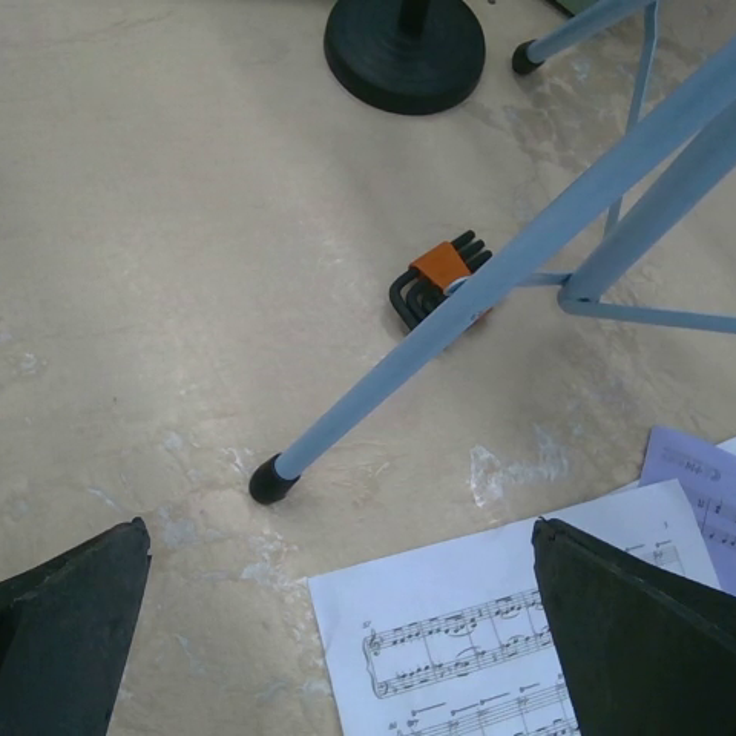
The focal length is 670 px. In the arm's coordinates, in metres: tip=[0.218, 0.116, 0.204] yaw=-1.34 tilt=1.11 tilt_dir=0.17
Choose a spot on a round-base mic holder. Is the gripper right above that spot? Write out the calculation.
Round-base mic holder: at (405, 54)
Where the gripper would land: (296, 594)
Offset right in the picture ≈ 0.063 m
Offset up in the picture ≈ 0.331 m
Picture right, in the arm's axes = (cos(yaw), sin(yaw)) = (cos(-1.34), sin(-1.34)) = (0.229, -0.973)
Picture up, in the arm's axes = (-sin(yaw), cos(yaw)) = (0.973, 0.229)
Move = offset right × picture right + offset up × picture up = 0.063 × (0.229, -0.973) + 0.331 × (0.973, 0.229) = (0.336, 0.015) m
Goal = tip + move = (0.218, 0.116) + (0.336, 0.015) = (0.554, 0.131) m
Length of the move = √(0.336² + 0.015²) = 0.336 m
Lined up (within 0.02 m)? 0.336 ≥ 0.02, so no
